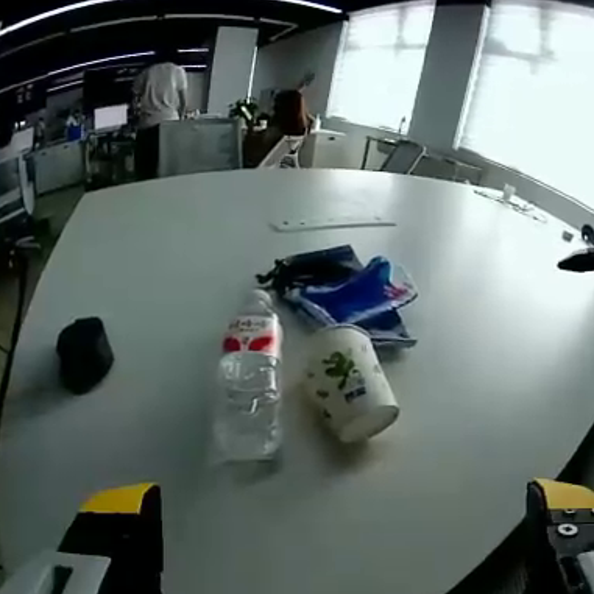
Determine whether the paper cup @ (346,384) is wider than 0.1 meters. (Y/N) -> N
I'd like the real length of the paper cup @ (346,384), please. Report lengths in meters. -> Roughly 0.095 meters at its longest.
